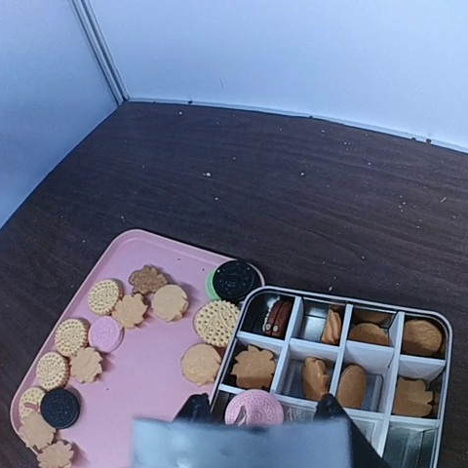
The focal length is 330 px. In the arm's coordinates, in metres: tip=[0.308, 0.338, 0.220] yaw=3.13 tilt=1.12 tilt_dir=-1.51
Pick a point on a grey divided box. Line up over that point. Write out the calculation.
Grey divided box: at (406, 441)
Spot straight below the gripper: (300, 443)
Error right in the picture ≈ 0.086 m
Error up in the picture ≈ -0.012 m
Picture right, in the arm's axes = (cos(yaw), sin(yaw)) = (cos(3.13), sin(3.13)) = (-1.000, 0.012)
Picture up, in the arm's axes = (-sin(yaw), cos(yaw)) = (-0.012, -1.000)
Move = error right * picture right + error up * picture up = 0.086 * (-1.000, 0.012) + (-0.012) * (-0.012, -1.000) = (-0.086, 0.013) m
Target = tip + move = (0.308, 0.338) + (-0.086, 0.013) = (0.222, 0.351) m
Length of the move = sqrt((-0.086)^2 + 0.013^2) = 0.087 m
Lined up already (within 0.02 m)? 0.087 >= 0.02, so no
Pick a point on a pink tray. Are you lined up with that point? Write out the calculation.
Pink tray: at (141, 382)
Spot straight below the gripper: (300, 443)
Error right in the picture ≈ -0.156 m
Error up in the picture ≈ 0.058 m
Picture right, in the arm's axes = (cos(yaw), sin(yaw)) = (cos(3.13), sin(3.13)) = (-1.000, 0.012)
Picture up, in the arm's axes = (-sin(yaw), cos(yaw)) = (-0.012, -1.000)
Move = error right * picture right + error up * picture up = -0.156 * (-1.000, 0.012) + 0.058 * (-0.012, -1.000) = (0.155, -0.060) m
Target = tip + move = (0.308, 0.338) + (0.155, -0.060) = (0.463, 0.278) m
Length of the move = sqrt(0.155^2 + (-0.060)^2) = 0.166 m
Lined up (within 0.02 m)? 0.166 >= 0.02, so no
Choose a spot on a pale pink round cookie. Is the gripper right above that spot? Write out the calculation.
Pale pink round cookie: at (253, 407)
Spot straight below the gripper: (300, 443)
Error right in the picture ≈ -0.030 m
Error up in the picture ≈ 0.026 m
Picture right, in the arm's axes = (cos(yaw), sin(yaw)) = (cos(3.13), sin(3.13)) = (-1.000, 0.012)
Picture up, in the arm's axes = (-sin(yaw), cos(yaw)) = (-0.012, -1.000)
Move = error right * picture right + error up * picture up = -0.030 * (-1.000, 0.012) + 0.026 * (-0.012, -1.000) = (0.030, -0.026) m
Target = tip + move = (0.308, 0.338) + (0.030, -0.026) = (0.338, 0.312) m
Length of the move = sqrt(0.030^2 + (-0.026)^2) = 0.040 m
Lined up (within 0.02 m)? 0.040 >= 0.02, so no
